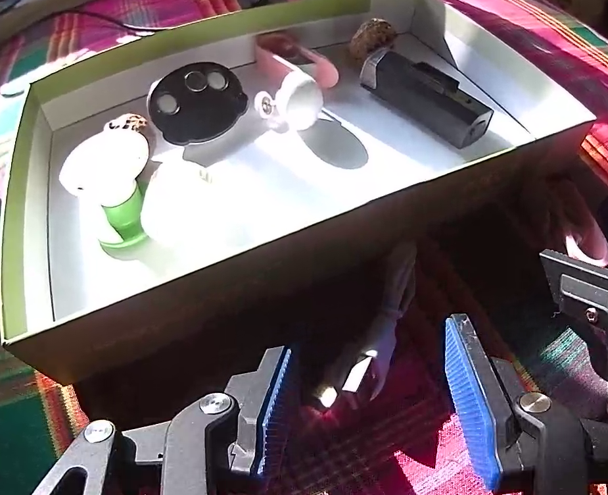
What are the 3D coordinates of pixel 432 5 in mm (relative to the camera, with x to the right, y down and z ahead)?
(75, -150, 210)

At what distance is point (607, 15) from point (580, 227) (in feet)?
3.110

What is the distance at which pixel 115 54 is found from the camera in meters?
0.178

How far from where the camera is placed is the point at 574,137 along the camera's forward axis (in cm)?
14.6

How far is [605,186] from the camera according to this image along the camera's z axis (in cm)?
16.8

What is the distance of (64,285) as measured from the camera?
0.452ft

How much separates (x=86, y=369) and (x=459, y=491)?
12.2 centimetres

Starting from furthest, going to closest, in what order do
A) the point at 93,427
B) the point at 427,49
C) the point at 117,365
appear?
1. the point at 427,49
2. the point at 117,365
3. the point at 93,427

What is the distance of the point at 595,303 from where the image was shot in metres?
0.102

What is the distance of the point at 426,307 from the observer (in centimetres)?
13.6

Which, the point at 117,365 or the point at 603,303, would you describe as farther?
the point at 117,365

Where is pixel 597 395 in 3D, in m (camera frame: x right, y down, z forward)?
(0.103, 0.057, 0.111)

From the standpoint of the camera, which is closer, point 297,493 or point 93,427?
point 93,427

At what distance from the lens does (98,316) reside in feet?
0.323

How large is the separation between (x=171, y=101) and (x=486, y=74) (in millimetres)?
168

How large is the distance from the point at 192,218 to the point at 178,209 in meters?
0.016

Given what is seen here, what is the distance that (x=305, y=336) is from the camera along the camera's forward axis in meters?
0.131

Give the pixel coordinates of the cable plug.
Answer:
(354,377)
